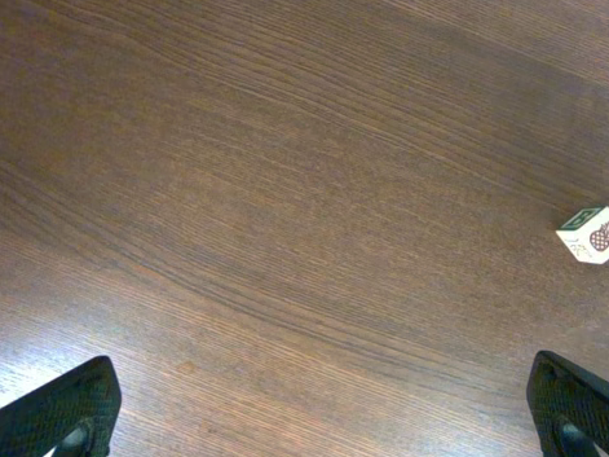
How much is the distance from the pineapple block seen at (595, 234) to pixel (100, 209)? -> ~37.2 centimeters
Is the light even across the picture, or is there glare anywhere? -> Uneven, with bright glare at the lower left.
What's the z-distance of pixel (489, 269) from the camera? -> ~32.0 centimeters
i need the depth for the pineapple block seen at (595, 234) -> ~28.6 centimeters
Depth estimate for pixel (12, 288), please. -> ~34.2 centimeters
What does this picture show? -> A brown wood-grain surface seen from above, with a small white block bearing a pineapple picture at the right edge and dark gripper fingers in the bottom corners.
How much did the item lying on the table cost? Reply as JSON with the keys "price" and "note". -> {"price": null, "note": "The photo doesn't show what it cost, so I can't tell."}
